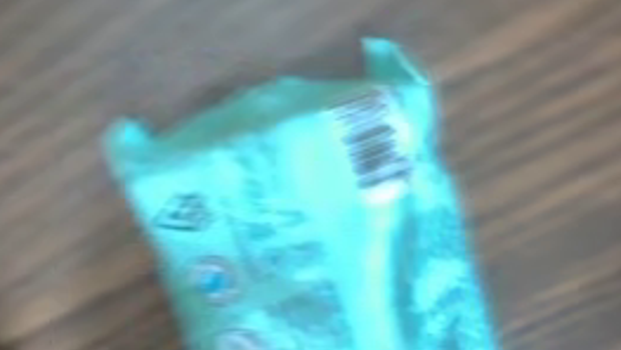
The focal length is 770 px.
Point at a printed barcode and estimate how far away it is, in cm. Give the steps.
Position in the image: (367, 119)
Edge pixels: (360, 95), (391, 182)
Span in the image = √((391 − 360)² + (182 − 95)²) = 92 px
True span ≈ 2.2 cm
Depth = focal length × true span / span in the image = 770 × 2.2 / 92 = 18.4 cm
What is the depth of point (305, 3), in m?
0.203
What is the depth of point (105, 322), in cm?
20.5
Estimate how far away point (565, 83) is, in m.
0.207
